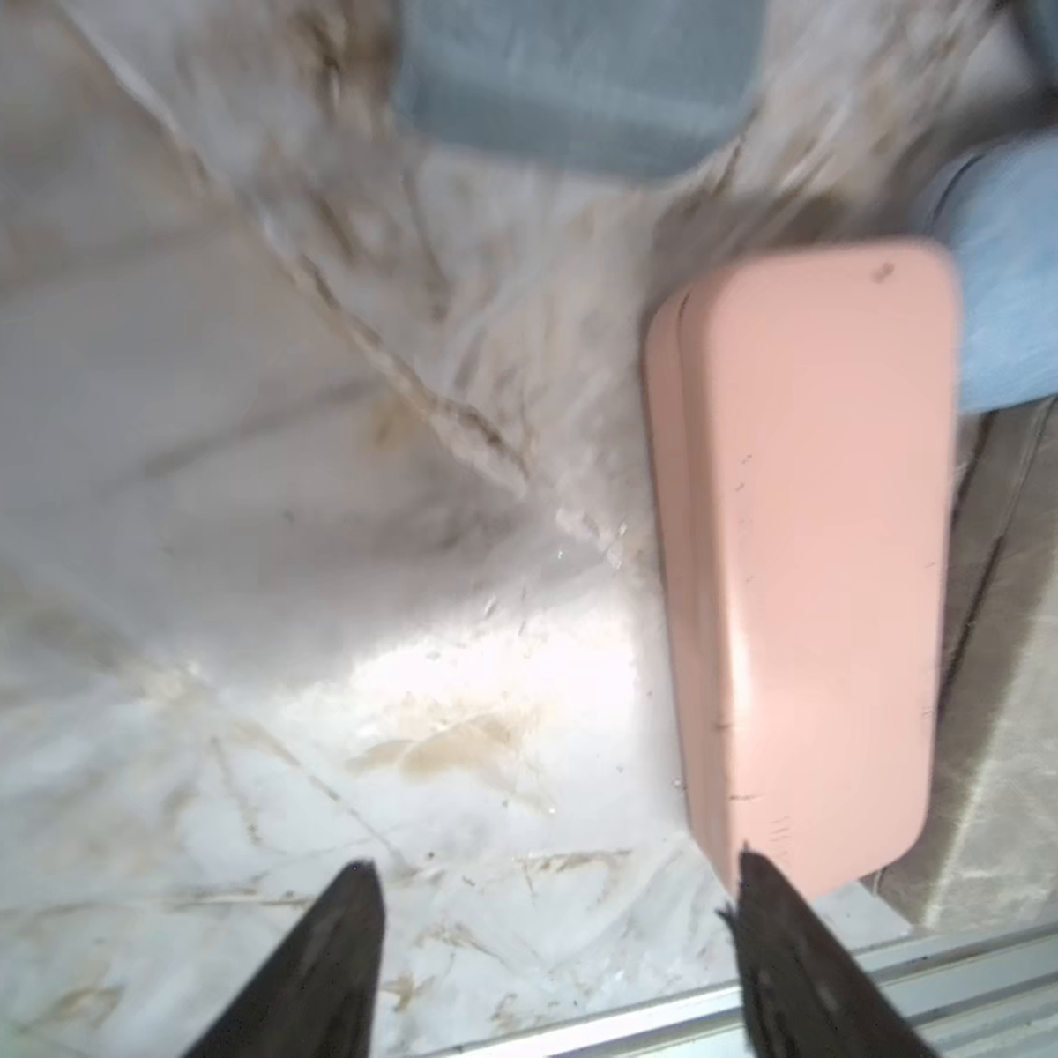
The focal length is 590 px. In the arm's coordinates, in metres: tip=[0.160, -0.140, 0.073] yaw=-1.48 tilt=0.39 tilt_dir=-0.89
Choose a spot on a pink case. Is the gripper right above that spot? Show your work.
Pink case: pixel (800, 354)
Where the gripper would land: (482, 695)
Offset right in the picture ≈ 0.061 m
Offset up in the picture ≈ 0.077 m
Picture right, in the arm's axes = (cos(yaw), sin(yaw)) = (cos(-1.48), sin(-1.48)) = (0.091, -0.996)
Picture up, in the arm's axes = (-sin(yaw), cos(yaw)) = (0.996, 0.091)
Move = offset right × picture right + offset up × picture up = 0.061 × (0.091, -0.996) + 0.077 × (0.996, 0.091) = (0.082, -0.054) m
New position = tip + move = (0.160, -0.140) + (0.082, -0.054) = (0.242, -0.194) m
Distance to move = √(0.082² + (-0.054)²) = 0.098 m
Lined up (within 0.02 m)? 0.098 ≥ 0.02, so no
